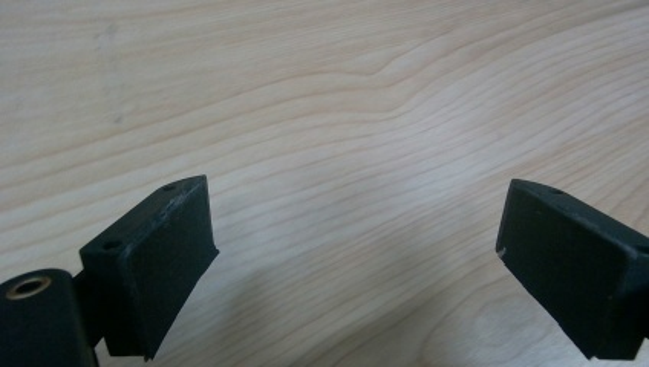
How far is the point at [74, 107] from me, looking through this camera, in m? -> Roughly 0.152 m
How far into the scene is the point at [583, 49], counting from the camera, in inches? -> Roughly 7.1 in
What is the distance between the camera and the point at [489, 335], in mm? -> Roughly 109 mm
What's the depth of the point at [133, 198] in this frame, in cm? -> Roughly 13.1 cm
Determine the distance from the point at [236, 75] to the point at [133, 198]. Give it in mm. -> Roughly 75 mm
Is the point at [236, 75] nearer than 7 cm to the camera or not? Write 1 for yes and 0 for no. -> 0
